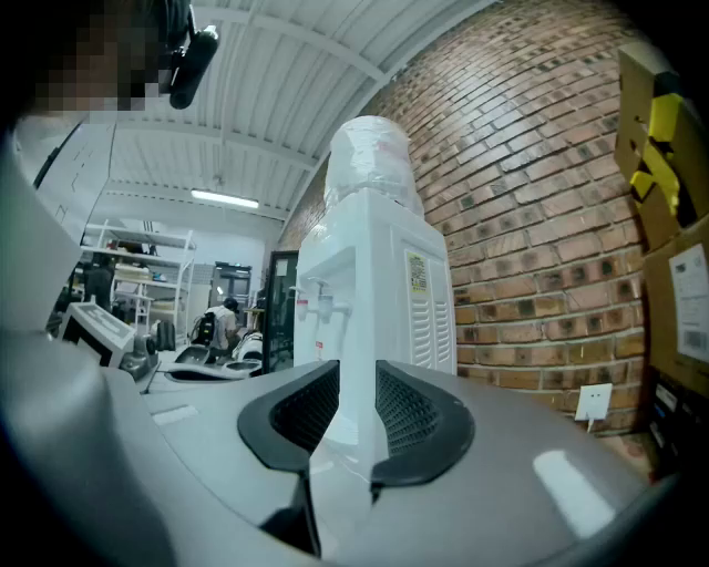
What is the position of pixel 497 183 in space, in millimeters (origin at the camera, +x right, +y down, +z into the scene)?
(436, -293, 381)

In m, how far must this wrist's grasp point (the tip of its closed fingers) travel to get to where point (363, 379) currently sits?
0.113

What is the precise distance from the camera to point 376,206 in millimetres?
245

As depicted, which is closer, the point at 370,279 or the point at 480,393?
the point at 480,393

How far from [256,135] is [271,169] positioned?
0.652 m

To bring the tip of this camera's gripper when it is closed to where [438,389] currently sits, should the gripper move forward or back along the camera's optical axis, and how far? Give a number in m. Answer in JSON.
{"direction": "back", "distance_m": 0.039}

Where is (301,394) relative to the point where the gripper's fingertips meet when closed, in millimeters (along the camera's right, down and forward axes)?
(-18, 0, -41)

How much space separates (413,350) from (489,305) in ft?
1.078

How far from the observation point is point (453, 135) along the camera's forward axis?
496 millimetres

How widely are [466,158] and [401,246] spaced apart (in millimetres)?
536

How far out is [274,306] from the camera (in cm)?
94.0

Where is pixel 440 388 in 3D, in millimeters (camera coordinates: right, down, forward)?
(41, 54, 68)

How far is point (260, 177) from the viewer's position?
7.905 ft

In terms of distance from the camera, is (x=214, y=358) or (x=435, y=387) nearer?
(x=435, y=387)

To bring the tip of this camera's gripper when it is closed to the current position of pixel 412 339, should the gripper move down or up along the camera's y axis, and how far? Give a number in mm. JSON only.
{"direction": "down", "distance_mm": 41}

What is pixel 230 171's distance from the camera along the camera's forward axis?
83.33 inches

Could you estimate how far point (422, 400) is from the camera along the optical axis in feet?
0.208

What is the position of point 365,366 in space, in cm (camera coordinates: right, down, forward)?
(1.1, 10.9, 19.2)

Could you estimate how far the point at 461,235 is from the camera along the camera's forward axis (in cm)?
48.1

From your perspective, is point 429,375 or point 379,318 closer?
point 429,375

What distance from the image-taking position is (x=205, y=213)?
2.823 m

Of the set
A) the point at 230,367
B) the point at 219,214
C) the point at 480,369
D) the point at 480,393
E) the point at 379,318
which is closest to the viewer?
the point at 480,393

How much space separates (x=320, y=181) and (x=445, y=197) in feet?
5.543

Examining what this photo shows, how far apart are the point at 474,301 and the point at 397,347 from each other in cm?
36.6

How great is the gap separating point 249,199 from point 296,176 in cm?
91.4

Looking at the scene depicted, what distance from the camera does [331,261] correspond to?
0.985 ft

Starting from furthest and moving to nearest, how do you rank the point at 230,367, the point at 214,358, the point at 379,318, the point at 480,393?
the point at 214,358 → the point at 230,367 → the point at 379,318 → the point at 480,393
